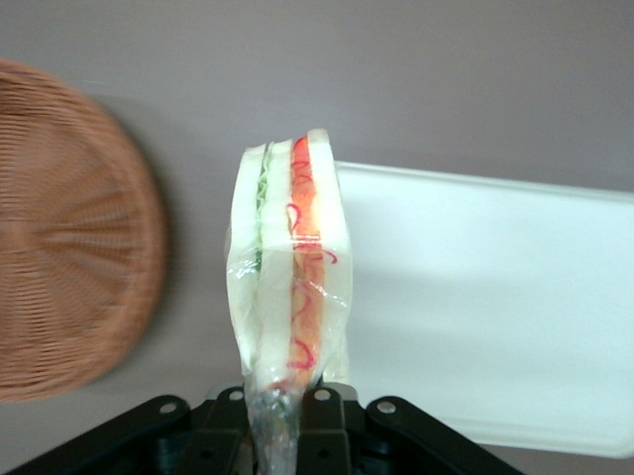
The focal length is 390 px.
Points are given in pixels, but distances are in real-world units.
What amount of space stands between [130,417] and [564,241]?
1.312 feet

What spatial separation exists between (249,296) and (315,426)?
4.6cm

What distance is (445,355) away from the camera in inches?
15.41

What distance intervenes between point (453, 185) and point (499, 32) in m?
0.148

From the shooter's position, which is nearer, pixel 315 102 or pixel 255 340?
pixel 255 340

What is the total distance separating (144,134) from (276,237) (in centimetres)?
29.9

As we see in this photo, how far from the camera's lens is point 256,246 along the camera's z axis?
132 mm

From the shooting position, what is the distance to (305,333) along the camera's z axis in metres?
0.126

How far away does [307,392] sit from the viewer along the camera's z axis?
12.0 cm

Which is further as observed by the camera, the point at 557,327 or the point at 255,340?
the point at 557,327

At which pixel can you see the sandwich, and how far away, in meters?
(290, 272), 0.130 meters

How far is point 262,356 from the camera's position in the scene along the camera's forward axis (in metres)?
0.122

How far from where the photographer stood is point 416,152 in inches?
14.59

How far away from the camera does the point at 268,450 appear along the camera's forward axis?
111 mm

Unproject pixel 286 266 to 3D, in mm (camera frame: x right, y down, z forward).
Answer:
(-11, 8, 130)

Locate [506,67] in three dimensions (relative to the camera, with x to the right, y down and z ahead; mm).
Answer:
(177, -165, 360)

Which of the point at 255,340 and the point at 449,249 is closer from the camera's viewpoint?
the point at 255,340

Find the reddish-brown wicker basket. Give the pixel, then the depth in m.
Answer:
(69,237), 0.368 m

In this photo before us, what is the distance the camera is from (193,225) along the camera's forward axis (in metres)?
0.377

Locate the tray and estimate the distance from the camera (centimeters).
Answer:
(496,307), 38.3 centimeters
